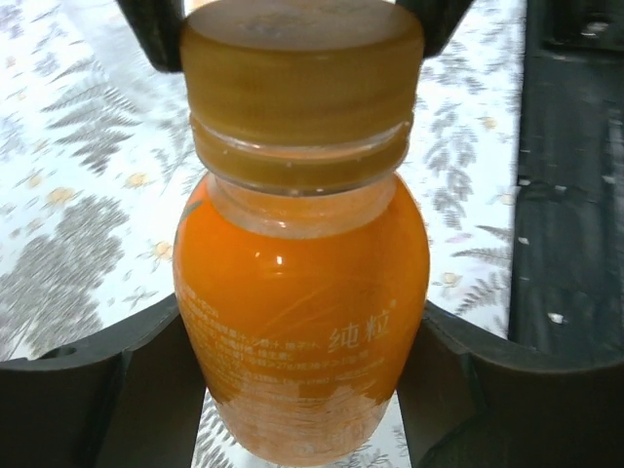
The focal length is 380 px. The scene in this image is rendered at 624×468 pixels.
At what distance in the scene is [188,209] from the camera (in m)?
0.082

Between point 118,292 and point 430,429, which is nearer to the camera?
point 430,429

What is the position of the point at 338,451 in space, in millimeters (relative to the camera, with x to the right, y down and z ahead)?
(10, 63, 112)

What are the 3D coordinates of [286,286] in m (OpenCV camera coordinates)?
(-0.003, 0.009, 0.068)

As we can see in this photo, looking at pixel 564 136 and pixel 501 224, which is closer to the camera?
pixel 501 224

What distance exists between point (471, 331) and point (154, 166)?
0.259m

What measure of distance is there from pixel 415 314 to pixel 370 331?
17 millimetres

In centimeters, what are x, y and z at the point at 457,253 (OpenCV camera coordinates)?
(10.1, 1.0, 25.2)

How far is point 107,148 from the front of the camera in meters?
0.294

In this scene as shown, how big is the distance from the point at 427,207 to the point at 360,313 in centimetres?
20.9

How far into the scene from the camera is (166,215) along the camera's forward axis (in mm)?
271

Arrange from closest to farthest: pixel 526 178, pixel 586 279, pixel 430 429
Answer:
pixel 430 429
pixel 586 279
pixel 526 178

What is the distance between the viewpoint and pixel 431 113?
0.291 m

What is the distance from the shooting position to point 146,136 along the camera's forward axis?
29.6cm

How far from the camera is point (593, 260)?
0.815ft

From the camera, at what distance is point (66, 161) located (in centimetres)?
29.2

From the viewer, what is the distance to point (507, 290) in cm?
24.2

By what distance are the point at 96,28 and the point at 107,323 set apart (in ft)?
0.877

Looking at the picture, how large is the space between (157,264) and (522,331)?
0.240m

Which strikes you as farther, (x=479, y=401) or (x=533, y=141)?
(x=533, y=141)

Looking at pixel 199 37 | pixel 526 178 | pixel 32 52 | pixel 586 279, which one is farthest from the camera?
pixel 32 52

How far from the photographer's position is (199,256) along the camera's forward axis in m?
0.074

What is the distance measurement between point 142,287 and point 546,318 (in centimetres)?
26.1
